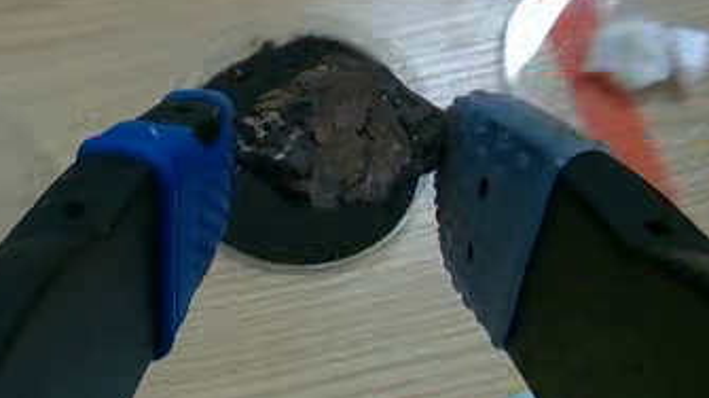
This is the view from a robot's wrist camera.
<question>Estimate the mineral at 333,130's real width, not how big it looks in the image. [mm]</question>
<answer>26 millimetres</answer>
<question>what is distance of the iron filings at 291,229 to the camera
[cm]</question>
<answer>27.4 centimetres</answer>
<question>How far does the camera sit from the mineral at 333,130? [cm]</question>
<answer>14.2 centimetres</answer>
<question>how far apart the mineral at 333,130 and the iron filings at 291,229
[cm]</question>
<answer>13.7 centimetres</answer>
